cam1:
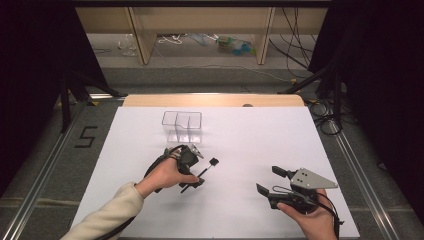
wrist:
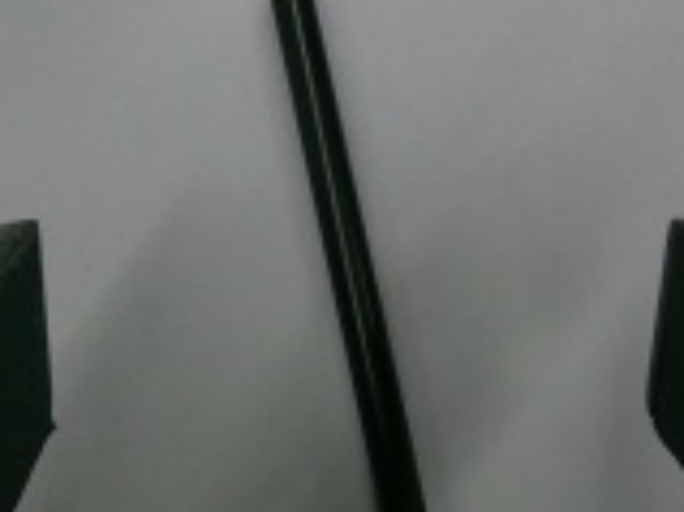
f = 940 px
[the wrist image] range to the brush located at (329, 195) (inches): 4.9
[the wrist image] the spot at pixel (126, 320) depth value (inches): 4.7
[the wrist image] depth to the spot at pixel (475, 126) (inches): 5.0
